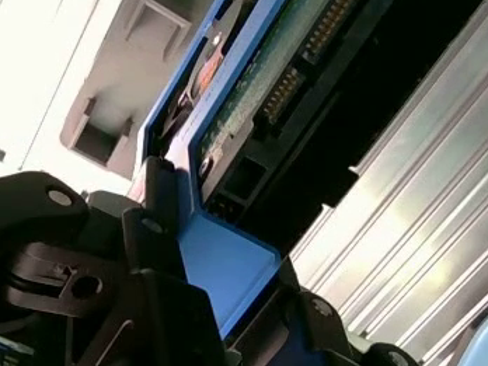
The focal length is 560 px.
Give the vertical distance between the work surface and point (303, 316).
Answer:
approx. 353 mm
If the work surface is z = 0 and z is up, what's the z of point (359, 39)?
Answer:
approx. 333 mm
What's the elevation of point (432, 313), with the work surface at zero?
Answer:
approx. 0 mm
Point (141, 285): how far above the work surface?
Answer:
approx. 372 mm
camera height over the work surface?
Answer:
approx. 454 mm
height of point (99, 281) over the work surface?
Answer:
approx. 357 mm
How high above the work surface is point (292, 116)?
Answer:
approx. 332 mm
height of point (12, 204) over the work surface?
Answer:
approx. 361 mm
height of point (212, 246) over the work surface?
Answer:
approx. 336 mm
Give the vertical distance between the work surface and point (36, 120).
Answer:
approx. 0 mm
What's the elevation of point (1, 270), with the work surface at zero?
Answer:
approx. 363 mm
